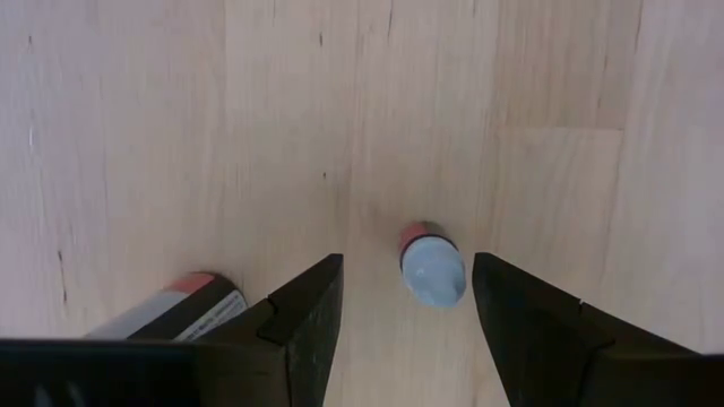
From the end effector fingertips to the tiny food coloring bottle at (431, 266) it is 2 centimeters.
